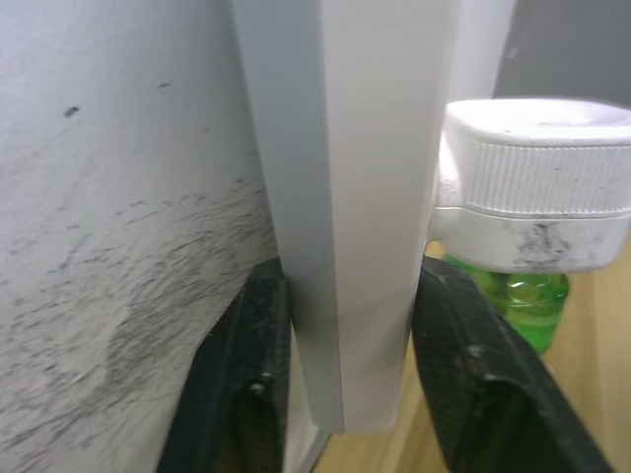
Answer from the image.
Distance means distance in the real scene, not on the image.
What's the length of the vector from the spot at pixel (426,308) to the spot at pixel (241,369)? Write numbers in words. Four centimetres.
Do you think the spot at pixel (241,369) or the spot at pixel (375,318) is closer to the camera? The spot at pixel (241,369).
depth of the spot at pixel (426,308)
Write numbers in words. Eight centimetres.
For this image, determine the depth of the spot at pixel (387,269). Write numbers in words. Seven centimetres.
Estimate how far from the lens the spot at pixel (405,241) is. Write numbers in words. Seven centimetres.
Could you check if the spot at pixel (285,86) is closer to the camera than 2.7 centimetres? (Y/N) N.
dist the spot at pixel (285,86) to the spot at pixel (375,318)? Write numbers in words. Five centimetres.
